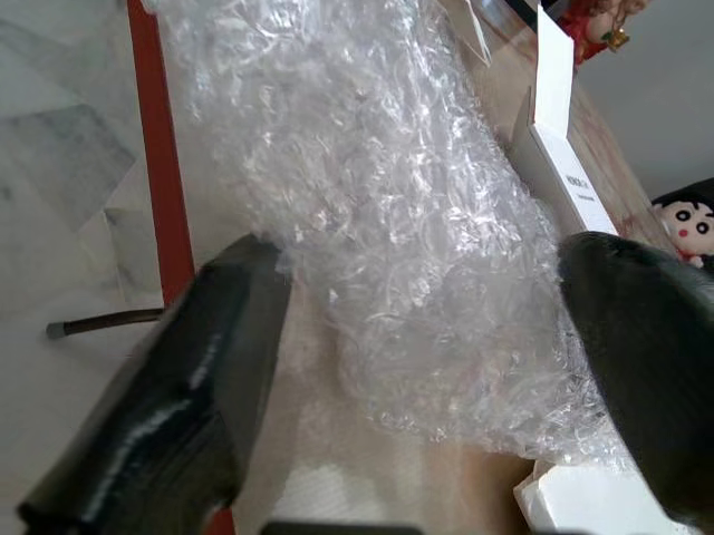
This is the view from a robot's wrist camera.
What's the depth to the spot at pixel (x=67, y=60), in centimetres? 96.2
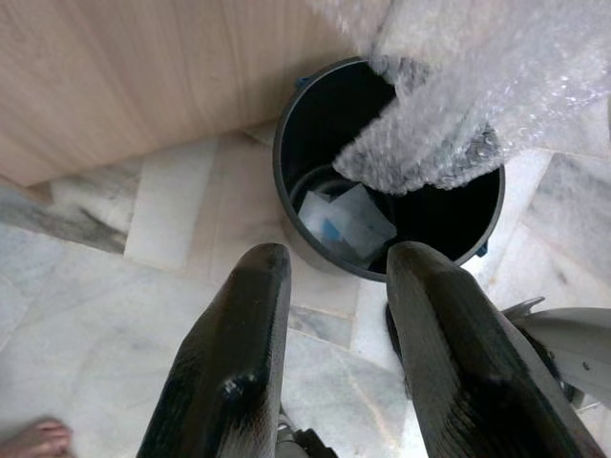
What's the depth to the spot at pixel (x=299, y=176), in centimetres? 70.9
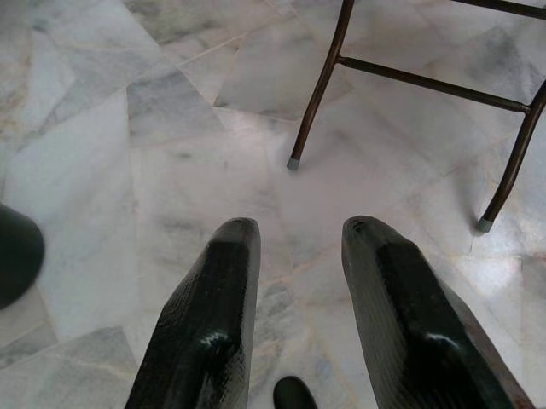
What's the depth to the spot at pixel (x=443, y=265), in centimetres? 68.9
